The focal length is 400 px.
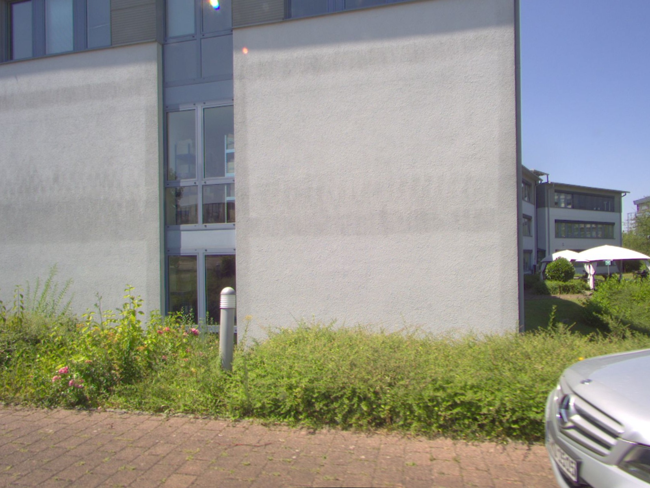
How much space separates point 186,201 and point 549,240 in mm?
42456

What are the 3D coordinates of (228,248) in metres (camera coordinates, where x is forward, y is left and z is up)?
(9.00, 2.15, -0.10)

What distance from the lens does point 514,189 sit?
7296mm

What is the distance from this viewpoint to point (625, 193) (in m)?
48.6

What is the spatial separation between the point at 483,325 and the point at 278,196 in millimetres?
4827

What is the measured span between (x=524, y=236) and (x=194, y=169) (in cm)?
763

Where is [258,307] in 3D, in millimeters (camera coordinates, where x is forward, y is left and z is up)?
(8630, 1421, -1307)

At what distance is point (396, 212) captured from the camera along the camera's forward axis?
25.9 feet

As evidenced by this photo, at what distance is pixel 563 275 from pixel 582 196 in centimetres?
2761

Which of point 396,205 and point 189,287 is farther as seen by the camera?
point 189,287

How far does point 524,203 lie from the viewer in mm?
7660

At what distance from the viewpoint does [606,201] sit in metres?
47.6

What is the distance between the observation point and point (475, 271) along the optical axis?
748 centimetres

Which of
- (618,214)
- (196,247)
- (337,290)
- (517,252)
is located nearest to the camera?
(517,252)

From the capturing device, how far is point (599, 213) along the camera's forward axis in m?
46.7

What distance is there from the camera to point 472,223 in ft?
24.6

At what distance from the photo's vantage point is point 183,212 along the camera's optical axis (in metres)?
9.89

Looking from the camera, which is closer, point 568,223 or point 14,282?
point 14,282

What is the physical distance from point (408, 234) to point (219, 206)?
5.08m

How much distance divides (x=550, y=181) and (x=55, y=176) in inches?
1751

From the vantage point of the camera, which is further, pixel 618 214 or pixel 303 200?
pixel 618 214

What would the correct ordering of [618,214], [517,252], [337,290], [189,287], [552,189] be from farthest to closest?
1. [618,214]
2. [552,189]
3. [189,287]
4. [337,290]
5. [517,252]

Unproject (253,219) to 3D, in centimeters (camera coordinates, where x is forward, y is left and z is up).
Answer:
(868, 153, 51)
